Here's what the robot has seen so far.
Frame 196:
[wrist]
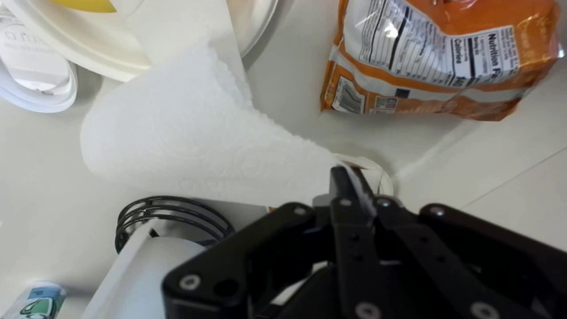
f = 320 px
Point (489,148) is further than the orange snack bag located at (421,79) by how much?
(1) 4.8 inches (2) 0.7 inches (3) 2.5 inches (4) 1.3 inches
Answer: (1)
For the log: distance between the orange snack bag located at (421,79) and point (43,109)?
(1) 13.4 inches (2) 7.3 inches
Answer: (1)
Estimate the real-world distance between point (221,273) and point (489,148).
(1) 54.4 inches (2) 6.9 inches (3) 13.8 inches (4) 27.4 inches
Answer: (3)
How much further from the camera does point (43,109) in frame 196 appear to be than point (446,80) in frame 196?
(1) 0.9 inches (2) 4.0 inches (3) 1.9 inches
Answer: (2)
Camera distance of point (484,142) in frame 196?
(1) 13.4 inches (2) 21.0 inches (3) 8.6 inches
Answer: (1)
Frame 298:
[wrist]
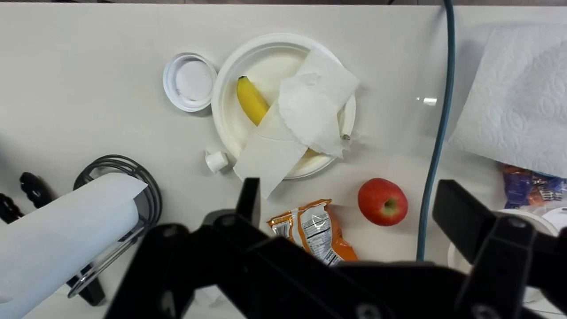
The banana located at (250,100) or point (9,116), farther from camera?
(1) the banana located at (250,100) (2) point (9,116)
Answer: (2)
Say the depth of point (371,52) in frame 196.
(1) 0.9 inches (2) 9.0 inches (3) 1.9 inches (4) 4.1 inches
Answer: (2)
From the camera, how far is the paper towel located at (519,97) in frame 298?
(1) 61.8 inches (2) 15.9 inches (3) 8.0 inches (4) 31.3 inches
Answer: (2)
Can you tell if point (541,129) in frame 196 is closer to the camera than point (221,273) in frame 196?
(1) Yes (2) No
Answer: (2)
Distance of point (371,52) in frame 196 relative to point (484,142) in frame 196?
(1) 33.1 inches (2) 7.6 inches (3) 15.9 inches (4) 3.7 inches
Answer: (2)
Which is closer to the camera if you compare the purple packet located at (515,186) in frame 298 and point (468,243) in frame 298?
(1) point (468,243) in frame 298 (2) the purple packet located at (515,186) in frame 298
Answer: (1)
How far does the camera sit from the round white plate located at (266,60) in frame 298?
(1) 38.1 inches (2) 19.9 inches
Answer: (2)
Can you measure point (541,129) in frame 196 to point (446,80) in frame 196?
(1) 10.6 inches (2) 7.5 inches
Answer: (2)
